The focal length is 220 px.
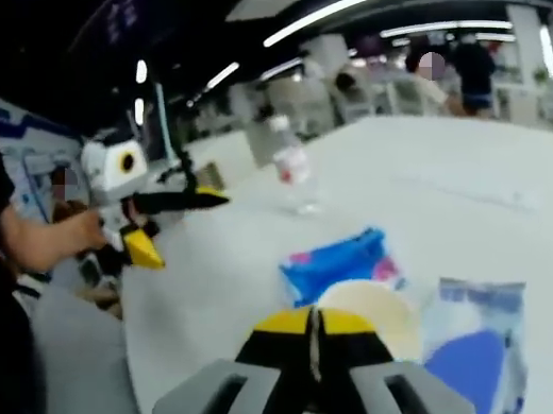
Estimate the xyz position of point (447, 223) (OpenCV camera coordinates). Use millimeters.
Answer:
(239, 23, 253)

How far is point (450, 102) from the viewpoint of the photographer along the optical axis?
1.659 m

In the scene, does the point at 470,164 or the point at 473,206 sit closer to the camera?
the point at 473,206

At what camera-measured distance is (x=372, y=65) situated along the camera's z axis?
2637mm

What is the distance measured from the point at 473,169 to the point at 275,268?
1.422ft

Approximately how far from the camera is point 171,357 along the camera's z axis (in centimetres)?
22.6

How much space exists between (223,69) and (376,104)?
380.4cm

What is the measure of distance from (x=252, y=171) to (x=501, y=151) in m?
1.962

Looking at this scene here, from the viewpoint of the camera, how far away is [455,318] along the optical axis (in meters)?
0.139

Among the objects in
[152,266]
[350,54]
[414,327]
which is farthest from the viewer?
[350,54]

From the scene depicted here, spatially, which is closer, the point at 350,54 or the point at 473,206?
the point at 473,206

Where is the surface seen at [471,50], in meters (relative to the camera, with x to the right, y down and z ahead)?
(1.779, -1.560, 1.136)

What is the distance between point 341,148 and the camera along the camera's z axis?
68.2cm

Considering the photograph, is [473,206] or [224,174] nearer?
[473,206]

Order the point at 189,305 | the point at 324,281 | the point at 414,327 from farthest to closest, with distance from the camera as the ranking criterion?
the point at 189,305
the point at 324,281
the point at 414,327

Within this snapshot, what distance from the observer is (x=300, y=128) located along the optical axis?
2.876m

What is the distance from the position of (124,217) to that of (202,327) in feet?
0.555

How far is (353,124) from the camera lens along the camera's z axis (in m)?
0.934

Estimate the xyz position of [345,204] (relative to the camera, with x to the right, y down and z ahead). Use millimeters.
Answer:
(123, -5, 394)

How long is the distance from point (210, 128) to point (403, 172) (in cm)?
521.3

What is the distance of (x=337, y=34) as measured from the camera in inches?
151.45

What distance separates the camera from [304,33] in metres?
3.996

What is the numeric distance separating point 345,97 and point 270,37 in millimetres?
2748
